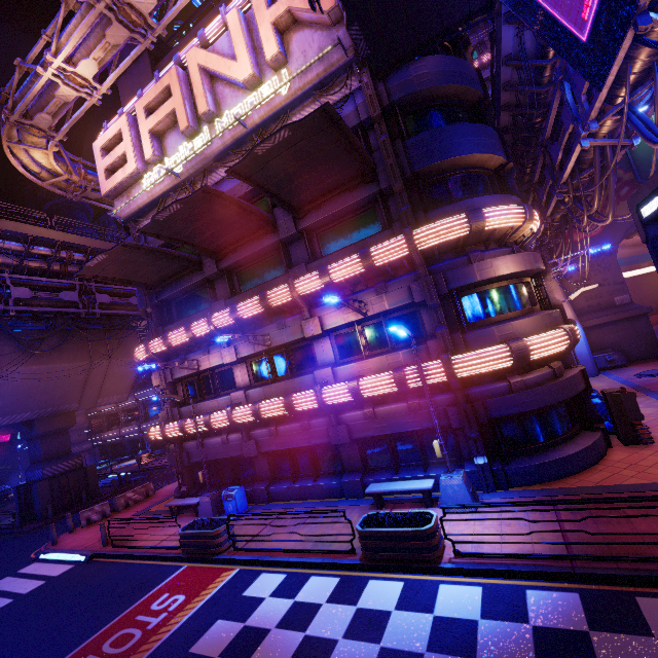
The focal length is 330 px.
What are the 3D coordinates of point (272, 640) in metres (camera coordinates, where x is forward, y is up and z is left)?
(7.42, -7.01, 1.26)

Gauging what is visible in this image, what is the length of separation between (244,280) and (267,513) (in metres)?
10.9

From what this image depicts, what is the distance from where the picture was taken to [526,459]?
11219 millimetres

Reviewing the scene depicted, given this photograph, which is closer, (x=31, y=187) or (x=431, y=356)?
(x=431, y=356)

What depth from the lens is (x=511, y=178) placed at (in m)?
13.9

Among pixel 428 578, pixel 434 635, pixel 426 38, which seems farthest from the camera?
pixel 426 38

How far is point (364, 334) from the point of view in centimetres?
1398

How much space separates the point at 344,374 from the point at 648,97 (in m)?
13.3

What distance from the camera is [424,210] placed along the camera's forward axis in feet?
42.0

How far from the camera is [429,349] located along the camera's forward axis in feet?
39.7

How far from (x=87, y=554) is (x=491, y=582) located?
56.0 feet

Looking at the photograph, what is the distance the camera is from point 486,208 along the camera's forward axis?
1143 centimetres

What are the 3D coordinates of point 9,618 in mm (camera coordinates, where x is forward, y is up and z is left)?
(11445, -10068, 11106)

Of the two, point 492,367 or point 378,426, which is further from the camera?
point 378,426

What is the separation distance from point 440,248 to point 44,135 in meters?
25.9

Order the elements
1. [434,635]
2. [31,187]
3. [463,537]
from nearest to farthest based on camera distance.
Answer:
[434,635] < [463,537] < [31,187]

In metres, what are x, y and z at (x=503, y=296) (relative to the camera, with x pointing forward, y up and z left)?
(12.34, 1.22, -6.54)

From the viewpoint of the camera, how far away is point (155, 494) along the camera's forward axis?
2316cm

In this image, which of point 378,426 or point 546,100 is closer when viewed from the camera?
point 378,426

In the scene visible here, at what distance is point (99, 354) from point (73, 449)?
32.7 metres

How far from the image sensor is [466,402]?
11.5m

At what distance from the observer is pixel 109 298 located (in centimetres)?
2634

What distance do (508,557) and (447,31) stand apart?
16106 mm
